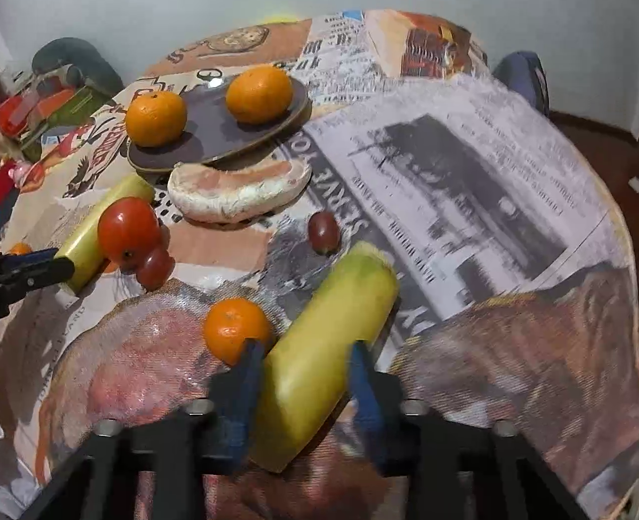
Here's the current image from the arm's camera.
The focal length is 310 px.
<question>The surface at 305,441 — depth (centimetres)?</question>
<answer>about 10.9 centimetres</answer>
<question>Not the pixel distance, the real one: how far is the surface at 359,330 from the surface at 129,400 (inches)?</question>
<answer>about 5.0 inches</answer>
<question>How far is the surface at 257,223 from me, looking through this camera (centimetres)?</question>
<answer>about 20.7 centimetres</answer>
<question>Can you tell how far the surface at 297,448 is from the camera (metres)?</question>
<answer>about 0.107 metres</answer>
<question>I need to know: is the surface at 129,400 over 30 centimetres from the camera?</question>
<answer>no</answer>
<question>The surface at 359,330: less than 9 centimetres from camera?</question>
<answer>no</answer>
